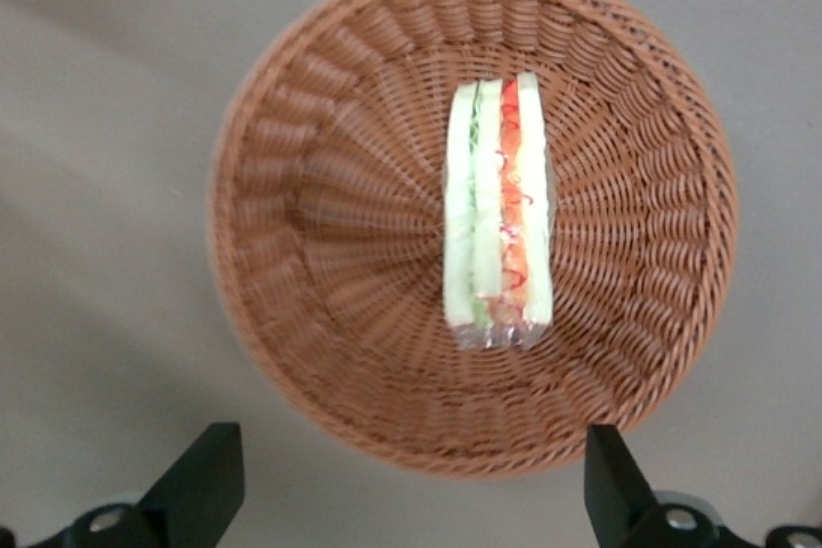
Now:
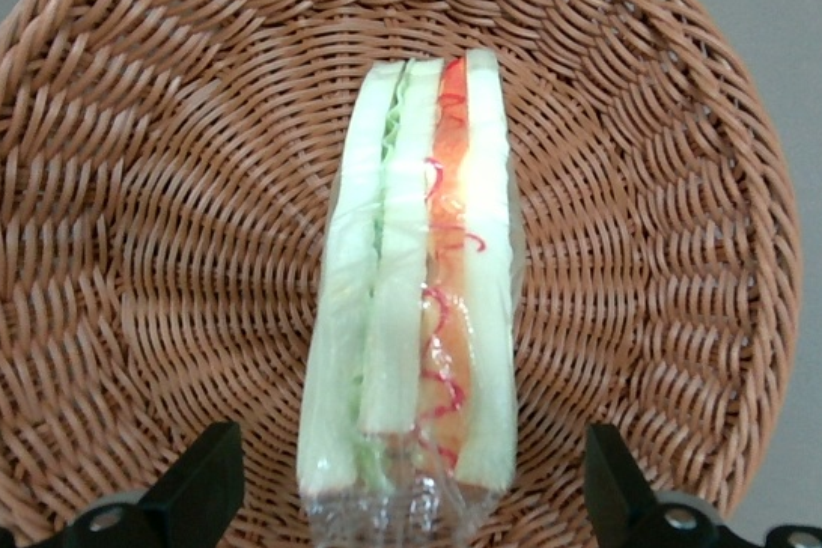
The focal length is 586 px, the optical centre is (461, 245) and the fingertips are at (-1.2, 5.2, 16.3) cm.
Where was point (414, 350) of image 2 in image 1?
[498, 258]
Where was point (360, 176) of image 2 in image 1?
[459, 164]
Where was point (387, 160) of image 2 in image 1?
[474, 153]
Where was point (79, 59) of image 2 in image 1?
[281, 100]
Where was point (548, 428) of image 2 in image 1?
[583, 314]
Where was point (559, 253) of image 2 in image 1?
[584, 200]
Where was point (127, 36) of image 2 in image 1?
[305, 81]
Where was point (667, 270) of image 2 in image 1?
[658, 207]
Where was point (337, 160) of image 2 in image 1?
[438, 149]
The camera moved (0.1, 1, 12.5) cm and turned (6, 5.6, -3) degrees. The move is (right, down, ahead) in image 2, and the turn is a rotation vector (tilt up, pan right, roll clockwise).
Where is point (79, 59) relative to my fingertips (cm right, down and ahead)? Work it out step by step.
Match in image 1: (281, 100)
Lens distortion: small
With the camera's turn undone = (281, 100) rotated by (-6, -5.6, 3) degrees = (227, 149)
Disparity in x = 227 - 79 = 148 px
Pixels from centre = 227 - 461 = -234 px
Depth = (focal length × move right - pixels from centre × move ahead) / disparity = (586 × 0.1 - (-234) × 12.5) / 148 = (58.6 - (-2925)) / 148 = 2983.6 / 148 = 20.2 cm
Right of the camera ≈ -13.4 cm
Down from the camera ≈ -6.5 cm
From the fingertips = (right, down, depth) - fingertips = (-13.4, -6.5, 20.2) - (-1.2, 5.2, 16.3) = (-12.2, -11.7, 3.9) cm
Between the fingers? no
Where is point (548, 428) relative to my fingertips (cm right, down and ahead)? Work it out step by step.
Match in image 1: (583, 314)
Lens distortion: small
With the camera's turn undone = (583, 314) rotated by (-6, -5.6, 3) degrees = (521, 381)
Disparity in y = 381 - 428 = -47 px
Pixels from centre = 381 - 245 = 136 px
Depth = (focal length × move down - pixels from centre × move ahead) / disparity = (586 × 1 - 136 × 12.5) / (-47) = (586 - 1700) / (-47) = -1114 / (-47) = 23.7 cm
Right of the camera = (x - centre x) × depth / focal length = (548 - 461) × 23.7 / 586 = 3.5 cm
Down from the camera = (y - centre y) × depth / focal length = (428 - 245) × 23.7 / 586 = 7.4 cm
From the fingertips = (right, down, depth) - fingertips = (3.5, 7.4, 23.7) - (-1.2, 5.2, 16.3) = (4.7, 2.2, 7.4) cm
Between the fingers? no
